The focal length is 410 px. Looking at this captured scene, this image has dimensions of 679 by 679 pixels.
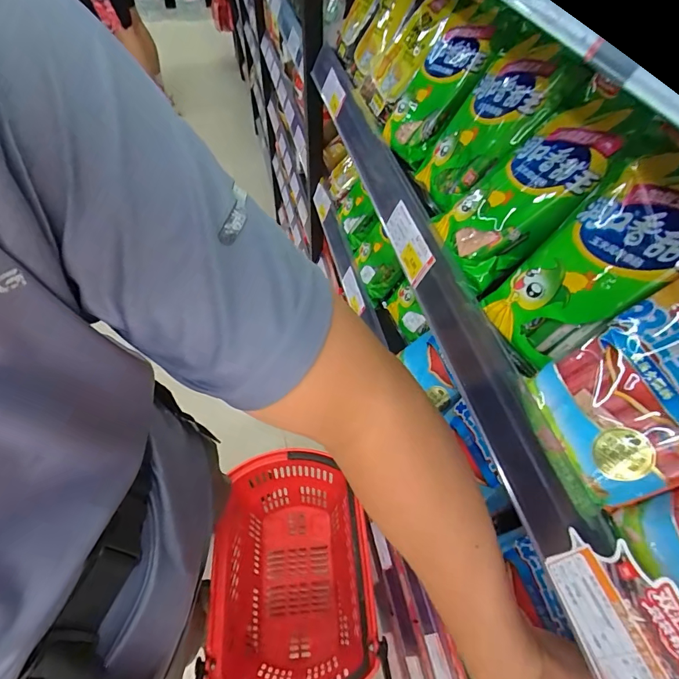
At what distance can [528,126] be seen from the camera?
0.355 metres

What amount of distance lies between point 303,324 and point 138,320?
0.238ft

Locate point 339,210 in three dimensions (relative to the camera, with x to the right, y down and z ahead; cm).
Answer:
(-0.1, -26.4, 83.7)

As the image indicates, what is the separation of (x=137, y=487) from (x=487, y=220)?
0.349 metres

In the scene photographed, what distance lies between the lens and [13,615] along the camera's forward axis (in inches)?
8.20

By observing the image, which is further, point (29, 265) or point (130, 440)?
point (130, 440)

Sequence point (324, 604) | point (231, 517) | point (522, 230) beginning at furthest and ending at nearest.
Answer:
point (324, 604), point (231, 517), point (522, 230)

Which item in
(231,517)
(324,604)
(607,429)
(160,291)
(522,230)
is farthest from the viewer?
(324,604)

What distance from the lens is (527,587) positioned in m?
0.378

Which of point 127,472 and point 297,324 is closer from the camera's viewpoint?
point 297,324

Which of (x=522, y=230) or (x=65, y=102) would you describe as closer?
(x=65, y=102)

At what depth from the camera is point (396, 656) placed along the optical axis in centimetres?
90.8

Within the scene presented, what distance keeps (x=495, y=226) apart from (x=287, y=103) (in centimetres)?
113.1

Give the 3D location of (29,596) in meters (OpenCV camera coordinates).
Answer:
(-0.163, 0.136, 0.216)

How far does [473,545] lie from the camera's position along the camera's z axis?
0.840ft

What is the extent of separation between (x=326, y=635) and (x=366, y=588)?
30.6 centimetres

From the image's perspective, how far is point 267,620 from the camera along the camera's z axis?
3.444 ft

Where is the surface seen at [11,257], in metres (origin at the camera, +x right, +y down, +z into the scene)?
(-0.111, -0.028, 0.138)

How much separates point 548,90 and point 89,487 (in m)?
0.446

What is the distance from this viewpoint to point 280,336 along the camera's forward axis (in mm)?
195

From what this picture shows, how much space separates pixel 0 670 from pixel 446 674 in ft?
1.808

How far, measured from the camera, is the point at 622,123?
28.4 centimetres

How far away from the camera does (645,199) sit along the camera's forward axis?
257 millimetres
